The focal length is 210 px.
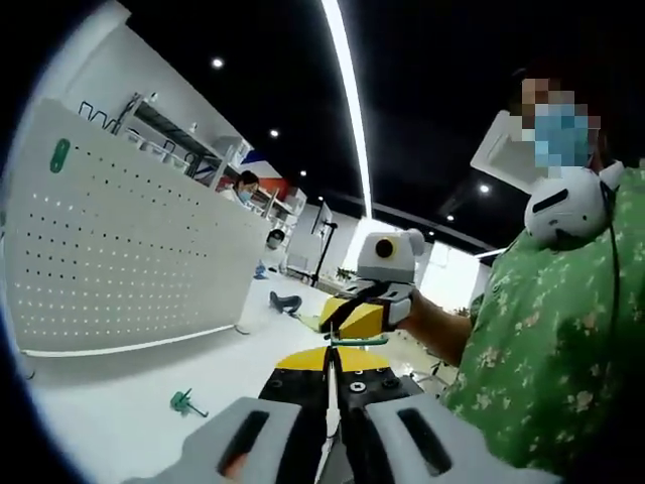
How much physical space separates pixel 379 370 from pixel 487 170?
255.3cm

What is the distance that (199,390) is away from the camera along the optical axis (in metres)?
0.278

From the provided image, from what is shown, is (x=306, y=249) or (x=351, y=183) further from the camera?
(x=306, y=249)

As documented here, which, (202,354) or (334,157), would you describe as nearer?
(202,354)

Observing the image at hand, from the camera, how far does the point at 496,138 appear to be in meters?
1.312

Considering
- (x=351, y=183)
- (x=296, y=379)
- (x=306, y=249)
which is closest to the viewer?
(x=296, y=379)

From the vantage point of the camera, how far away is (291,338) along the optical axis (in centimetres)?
73.9

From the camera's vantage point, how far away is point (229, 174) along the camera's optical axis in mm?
2922

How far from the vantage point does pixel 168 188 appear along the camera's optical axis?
28.9cm

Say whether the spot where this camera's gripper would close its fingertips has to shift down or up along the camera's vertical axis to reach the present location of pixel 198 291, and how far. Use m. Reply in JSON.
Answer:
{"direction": "down", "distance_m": 0.058}

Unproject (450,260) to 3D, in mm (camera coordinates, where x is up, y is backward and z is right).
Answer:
(-394, -5362, 3494)

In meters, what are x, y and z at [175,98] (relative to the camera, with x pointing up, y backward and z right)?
(1.912, -1.690, -1.966)

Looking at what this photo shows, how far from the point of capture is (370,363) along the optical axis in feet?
0.274

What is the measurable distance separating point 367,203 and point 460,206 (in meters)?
2.089

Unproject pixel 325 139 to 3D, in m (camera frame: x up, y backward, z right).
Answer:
(1.861, -3.378, -0.061)

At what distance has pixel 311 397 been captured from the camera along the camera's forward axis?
0.061 m

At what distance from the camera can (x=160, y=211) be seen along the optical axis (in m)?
0.288

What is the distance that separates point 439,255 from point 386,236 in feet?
20.039

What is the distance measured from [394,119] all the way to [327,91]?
0.947 metres

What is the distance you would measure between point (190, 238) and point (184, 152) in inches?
113.49

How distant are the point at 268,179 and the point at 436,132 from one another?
353.4 cm

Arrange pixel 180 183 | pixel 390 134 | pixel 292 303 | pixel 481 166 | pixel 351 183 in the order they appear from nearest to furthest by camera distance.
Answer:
pixel 180 183, pixel 292 303, pixel 481 166, pixel 390 134, pixel 351 183

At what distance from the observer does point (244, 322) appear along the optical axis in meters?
0.705

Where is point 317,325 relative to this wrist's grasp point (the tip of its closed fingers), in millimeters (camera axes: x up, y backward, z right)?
(-329, -861, -49)

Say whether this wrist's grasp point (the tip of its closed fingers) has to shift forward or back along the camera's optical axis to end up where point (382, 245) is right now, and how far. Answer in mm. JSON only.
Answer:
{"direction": "forward", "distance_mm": 131}

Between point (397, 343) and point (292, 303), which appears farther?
point (397, 343)

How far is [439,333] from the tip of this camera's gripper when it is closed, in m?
0.309
